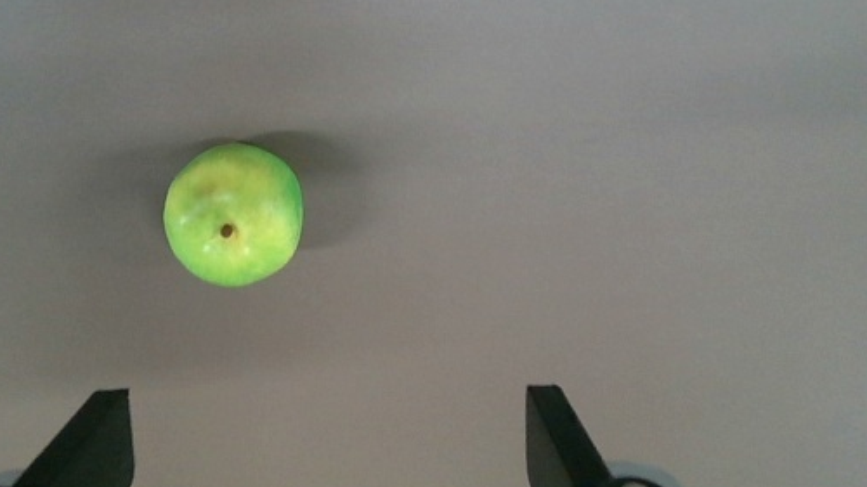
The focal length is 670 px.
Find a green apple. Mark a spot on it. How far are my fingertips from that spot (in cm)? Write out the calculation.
Where the fingertips would meet: at (329, 399), depth ≈ 16.4 cm
Green apple: at (236, 200), depth ≈ 36.6 cm
Ahead = object depth − fingertip depth = 36.6 − 16.4 = 20.2 cm
Right of the fingertips ≈ -6.4 cm
Down from the fingertips ≈ -3.5 cm
Distance = √(ahead² + right² + down²) = √(20.2² + (-6.4)² + (-3.5)²) = 21.5 cm
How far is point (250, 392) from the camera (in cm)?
48.8
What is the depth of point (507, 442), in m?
0.51
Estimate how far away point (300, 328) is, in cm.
47.0
